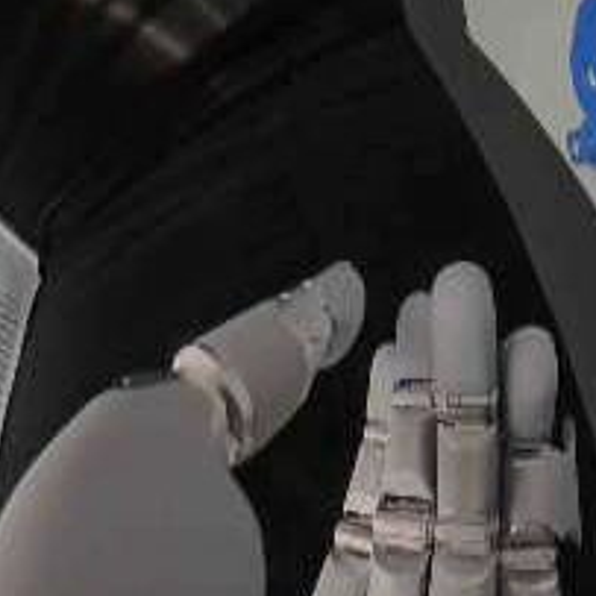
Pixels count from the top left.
Prompt: Camera distance of pixel <168, 224> (centimeters)? No need to be exact. Write numbers in words.
Response: One hundred twenty-one centimetres.

Prompt: How far away does pixel <527, 80> sit from the point where this was shot (centimeters)? No need to be exact. Write numbers in words.
Response: Twenty-six centimetres.

Prompt: Estimate the camera's range to pixel <342, 39>. Give it in centimeters. No need to be exact. Write numbers in words.
Response: One hundred fourteen centimetres.

Prompt: Depth check: which is nearer the camera, pixel <127, 221> or pixel <588, 74>?
Response: Pixel <588, 74>.

Prompt: Tell me the distance between the camera and pixel <101, 280>. Give it in centimeters. No need to be exact. Write numbers in words.
Response: One hundred thirty centimetres.

Prompt: Any idea how far pixel <588, 74> is from pixel <127, 221> (centimeters)? No need to be exact. Write numbers in words.
Response: One hundred forty-three centimetres.

Prompt: Could you work out the distance between pixel <527, 80> and pixel <342, 39> (centimeters)? No need to be exact. Write numbers in words.
Response: One hundred centimetres.

Prompt: How far into the scene is pixel <177, 124>, counting from the camera (centimeters)? No need to be exact. Write numbers in words.
Response: One hundred thirty-five centimetres.

